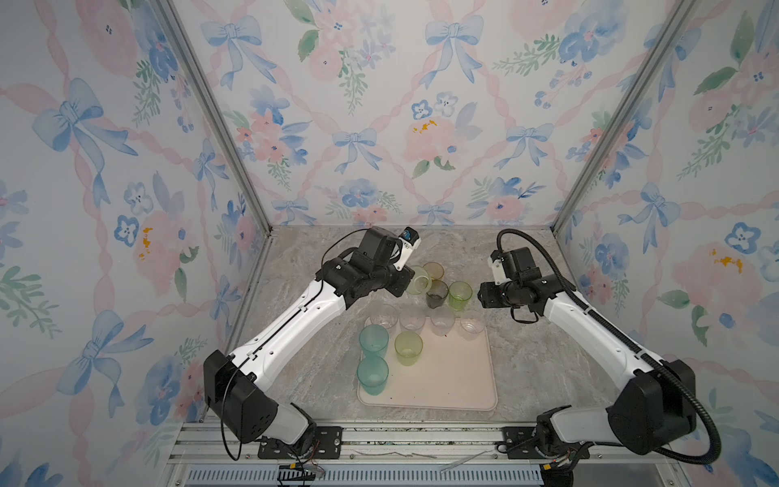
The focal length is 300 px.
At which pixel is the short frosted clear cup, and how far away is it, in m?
(442, 319), 0.949 m
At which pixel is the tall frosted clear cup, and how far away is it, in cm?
(412, 317), 93.6 cm
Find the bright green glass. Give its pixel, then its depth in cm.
(457, 295), 102.9 cm
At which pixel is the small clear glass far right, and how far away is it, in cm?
(471, 323), 94.7 cm
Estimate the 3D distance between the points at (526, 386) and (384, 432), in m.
0.414
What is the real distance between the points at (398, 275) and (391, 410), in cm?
39.3
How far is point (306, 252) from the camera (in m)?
1.170
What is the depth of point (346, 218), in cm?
125.7
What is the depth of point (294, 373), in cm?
87.0
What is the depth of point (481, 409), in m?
0.805
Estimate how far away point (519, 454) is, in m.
0.741
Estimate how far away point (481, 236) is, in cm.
122.9
